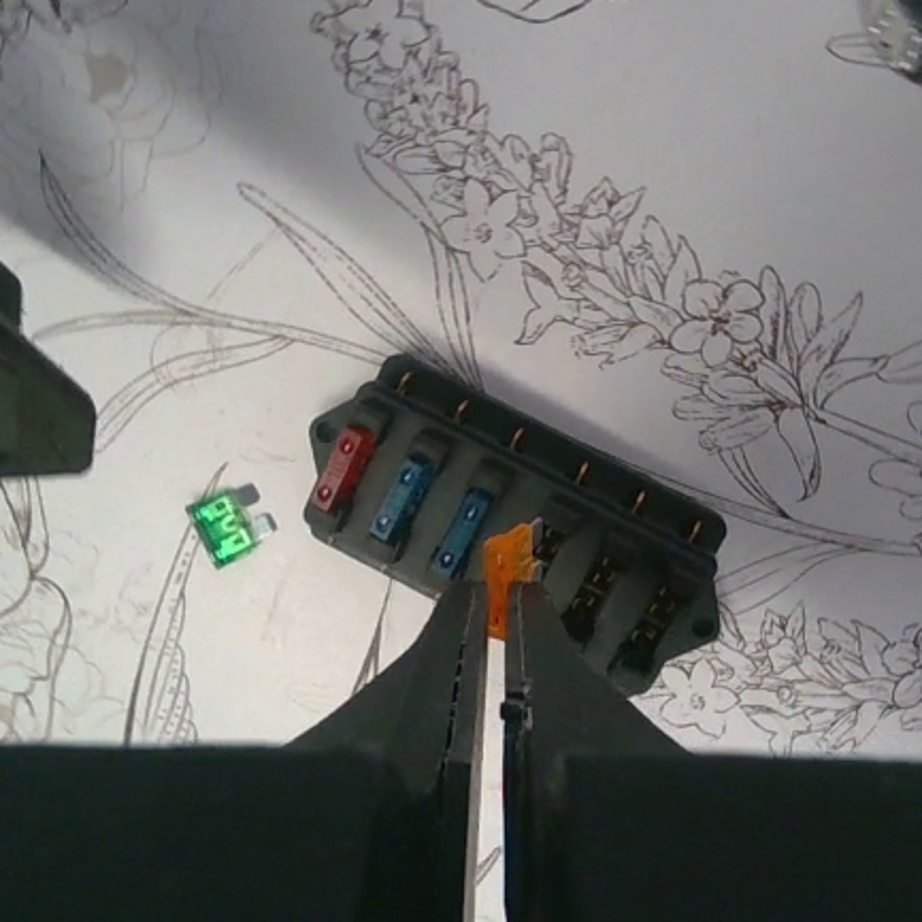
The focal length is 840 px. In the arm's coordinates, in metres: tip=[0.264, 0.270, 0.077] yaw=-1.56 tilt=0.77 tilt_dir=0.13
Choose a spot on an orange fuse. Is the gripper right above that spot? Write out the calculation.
Orange fuse: pixel (503, 558)
Going straight down, the gripper lands at: (514, 538)
Gap right in the image ≈ 0.006 m
Gap up in the image ≈ 0.008 m (measured parallel to the ground, though from here the point appears below the landing spot)
Image right, in the arm's axes = (cos(yaw), sin(yaw)) = (cos(-1.56), sin(-1.56)) = (0.011, -1.000)
Image up, in the arm's axes = (-sin(yaw), cos(yaw)) = (1.000, 0.011)
Move = gap right × image right + gap up × image up = 0.006 × (0.011, -1.000) + 0.008 × (1.000, 0.011) = (0.008, -0.006) m
Target = tip + move = (0.264, 0.270) + (0.008, -0.006) = (0.272, 0.264) m
Length of the move = √(0.008² + (-0.006)²) = 0.010 m
Lined up (within 0.02 m)? 0.010 < 0.02, so yes
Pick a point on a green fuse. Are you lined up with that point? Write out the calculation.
Green fuse: pixel (228, 531)
Going straight down, the gripper lands at: (514, 538)
Gap right in the image ≈ -0.077 m
Gap up in the image ≈ 0.001 m
Image right, in the arm's axes = (cos(yaw), sin(yaw)) = (cos(-1.56), sin(-1.56)) = (0.011, -1.000)
Image up, in the arm's axes = (-sin(yaw), cos(yaw)) = (1.000, 0.011)
Move = gap right × image right + gap up × image up = -0.077 × (0.011, -1.000) + 0.001 × (1.000, 0.011) = (0.000, 0.077) m
Target = tip + move = (0.264, 0.270) + (0.000, 0.077) = (0.264, 0.347) m
Length of the move = √(0.000² + 0.077²) = 0.077 m
Lined up (within 0.02 m)? 0.077 ≥ 0.02, so no
